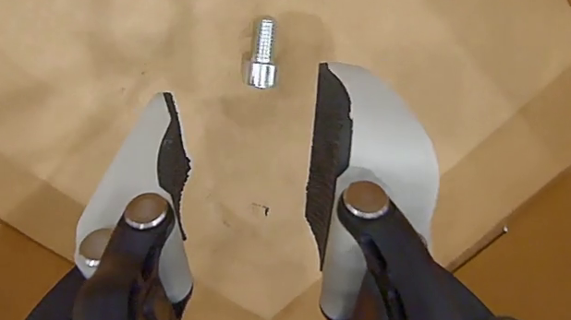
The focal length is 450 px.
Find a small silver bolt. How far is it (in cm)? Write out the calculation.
Pixel: (263, 51)
Endpoints: (261, 18), (261, 88)
Span in pixels = 88 - 18 = 70 px
True span ≈ 2.3 cm
Depth = focal length · true span / span in pixels = 450 · 2.3 / 70 = 14.8 cm
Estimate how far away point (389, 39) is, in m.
0.154
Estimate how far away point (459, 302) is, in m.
0.076
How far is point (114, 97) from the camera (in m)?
0.152
